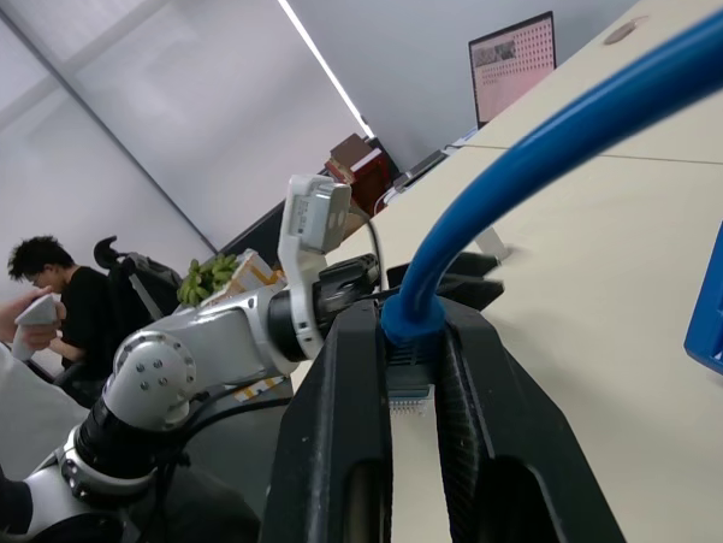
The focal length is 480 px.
[request] For this image, determine the depth of the spot at pixel <535, 342>.
[reply] 0.312 metres or so.
[request] Range to the spot at pixel <119, 376>?
[reply] Looks like 0.294 metres.
[request] Which one is deeper in the image, the spot at pixel <422, 326> or the spot at pixel <268, 320>?
[reply] The spot at pixel <268, 320> is further.
[request] i need the depth for the spot at pixel <688, 377>
[reply] About 0.235 metres from the camera.
